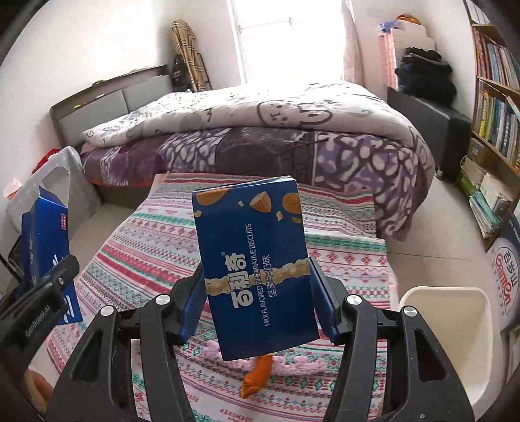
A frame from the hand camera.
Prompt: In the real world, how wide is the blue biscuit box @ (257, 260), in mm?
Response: 54mm

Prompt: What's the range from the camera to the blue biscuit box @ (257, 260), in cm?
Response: 9.6cm

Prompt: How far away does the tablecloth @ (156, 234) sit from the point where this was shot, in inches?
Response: 15.5in

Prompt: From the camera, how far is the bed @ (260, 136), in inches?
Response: 19.8in

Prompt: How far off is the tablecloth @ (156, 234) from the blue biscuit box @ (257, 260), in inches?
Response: 14.7in

